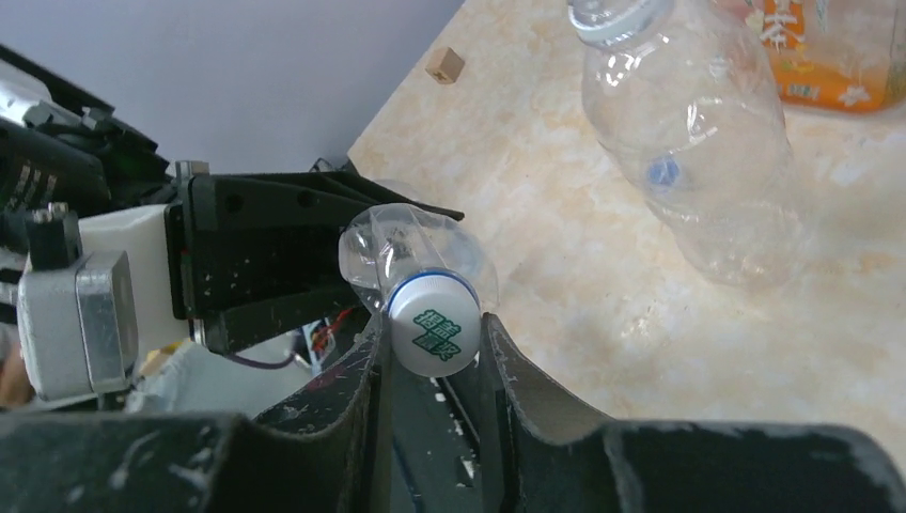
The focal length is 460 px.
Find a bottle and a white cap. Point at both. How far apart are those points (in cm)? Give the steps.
Bottle: pixel (681, 102), depth ≈ 15.2 cm
White cap: pixel (432, 309), depth ≈ 13.7 cm
Gap across the image ≈ 10.6 cm
Depth gap = 15.2 − 13.7 = 1.5 cm
Distance = √(gap across the image² + depth gap²) = √(10.6² + 1.5²) = 10.7 cm
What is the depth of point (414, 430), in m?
0.378
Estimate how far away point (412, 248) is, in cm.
17.4
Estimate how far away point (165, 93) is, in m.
0.611
